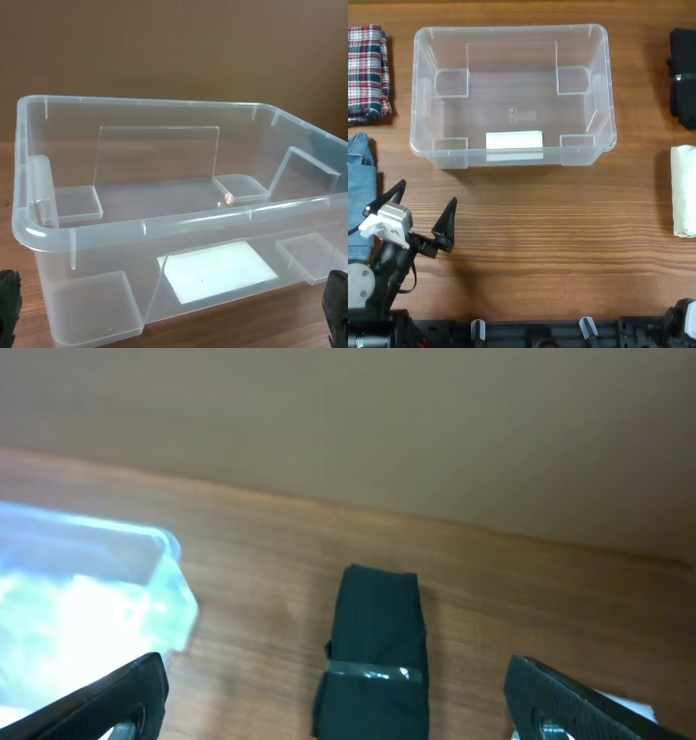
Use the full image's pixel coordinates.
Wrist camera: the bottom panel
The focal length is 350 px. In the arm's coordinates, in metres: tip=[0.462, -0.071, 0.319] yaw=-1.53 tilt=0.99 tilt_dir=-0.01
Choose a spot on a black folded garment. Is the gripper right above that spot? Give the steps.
Black folded garment: pixel (374, 653)
Where the gripper would land: (320, 739)
Gap right in the image ~ 0.052 m
Gap up in the image ~ 0.077 m
Image right, in the arm's axes = (cos(yaw), sin(yaw)) = (cos(-1.53), sin(-1.53)) = (0.041, -0.999)
Image up, in the arm's axes = (-sin(yaw), cos(yaw)) = (0.999, 0.041)
Move = gap right * image right + gap up * image up = 0.052 * (0.041, -0.999) + 0.077 * (0.999, 0.041) = (0.079, -0.049) m
Goal = tip + move = (0.462, -0.071) + (0.079, -0.049) = (0.541, -0.120) m
Length of the move = sqrt(0.079**2 + (-0.049)**2) = 0.093 m
Lined up (within 0.02 m)? 0.093 >= 0.02, so no
